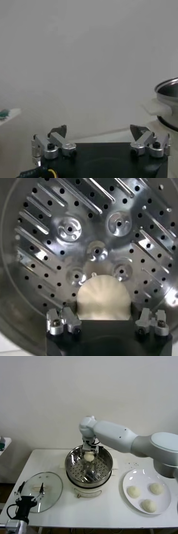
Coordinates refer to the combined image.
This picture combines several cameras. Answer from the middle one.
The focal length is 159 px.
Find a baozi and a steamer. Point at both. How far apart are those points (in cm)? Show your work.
Baozi: pixel (102, 296), depth ≈ 23.0 cm
Steamer: pixel (50, 241), depth ≈ 23.3 cm
Offset across the image ≈ 11.1 cm
Depth offset = 23.3 - 23.0 = 0.3 cm
Total distance = √(offset across the image² + depth offset²) = √(11.1² + 0.3²) = 11.1 cm
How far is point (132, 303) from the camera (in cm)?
22.8
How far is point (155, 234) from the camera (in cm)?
23.6
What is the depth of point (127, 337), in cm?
14.1
